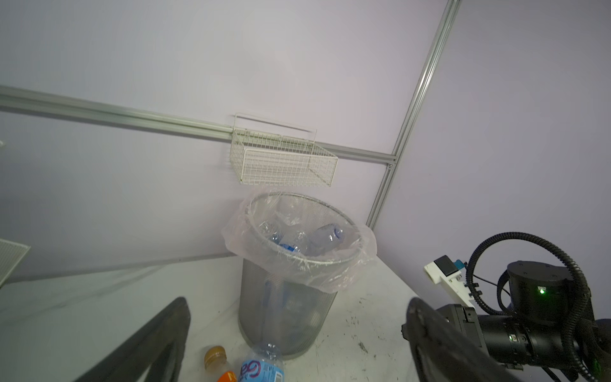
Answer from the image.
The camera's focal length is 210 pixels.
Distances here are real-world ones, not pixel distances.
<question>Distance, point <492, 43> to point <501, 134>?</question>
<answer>~27.2cm</answer>
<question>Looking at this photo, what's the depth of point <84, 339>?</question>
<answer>~42.7cm</answer>
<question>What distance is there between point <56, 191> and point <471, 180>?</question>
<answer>~114.9cm</answer>
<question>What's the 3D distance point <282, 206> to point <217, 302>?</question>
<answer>~29.2cm</answer>
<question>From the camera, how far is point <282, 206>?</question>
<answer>~58.2cm</answer>
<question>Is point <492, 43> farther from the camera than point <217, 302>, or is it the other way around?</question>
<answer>point <492, 43></answer>
